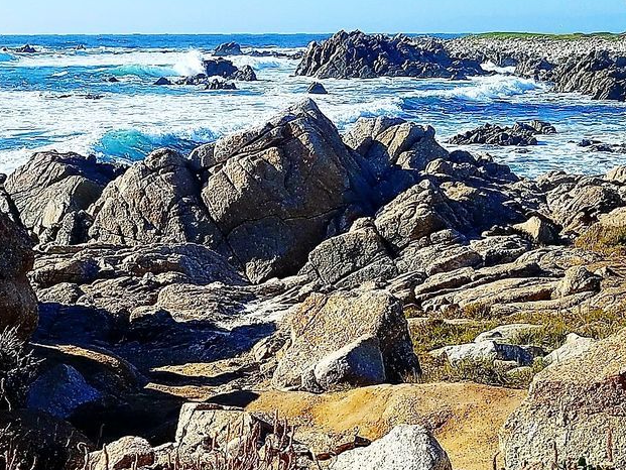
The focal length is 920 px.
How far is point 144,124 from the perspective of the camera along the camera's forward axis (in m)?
50.8

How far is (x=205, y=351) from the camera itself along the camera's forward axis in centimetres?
1574

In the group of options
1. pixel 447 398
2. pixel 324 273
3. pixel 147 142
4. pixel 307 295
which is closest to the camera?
pixel 447 398

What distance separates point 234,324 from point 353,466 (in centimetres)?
1166

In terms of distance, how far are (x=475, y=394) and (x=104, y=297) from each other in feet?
40.3

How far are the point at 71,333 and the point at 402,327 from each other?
22.4ft

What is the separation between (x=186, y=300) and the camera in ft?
61.7

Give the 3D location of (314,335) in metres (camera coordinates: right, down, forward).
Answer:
(0.00, 1.40, 12.92)

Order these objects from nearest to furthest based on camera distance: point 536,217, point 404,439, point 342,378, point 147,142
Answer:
point 404,439 → point 342,378 → point 536,217 → point 147,142

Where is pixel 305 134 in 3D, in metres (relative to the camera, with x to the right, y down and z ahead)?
(-0.23, -2.89, 26.84)

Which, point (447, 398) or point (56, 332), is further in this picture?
point (56, 332)

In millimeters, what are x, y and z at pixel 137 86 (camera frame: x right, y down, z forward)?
(-15004, -12780, 78051)

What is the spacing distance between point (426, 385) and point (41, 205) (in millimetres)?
19867

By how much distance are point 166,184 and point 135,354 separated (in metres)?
10.6

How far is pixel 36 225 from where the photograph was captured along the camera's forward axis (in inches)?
1044

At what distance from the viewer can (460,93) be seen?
8153 cm

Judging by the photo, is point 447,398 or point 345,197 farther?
point 345,197

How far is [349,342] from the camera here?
12274 millimetres

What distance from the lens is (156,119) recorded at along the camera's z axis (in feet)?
176

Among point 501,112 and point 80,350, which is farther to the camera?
point 501,112

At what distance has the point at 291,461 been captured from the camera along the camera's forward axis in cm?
547

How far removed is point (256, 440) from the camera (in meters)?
6.29

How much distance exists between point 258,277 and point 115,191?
497 cm
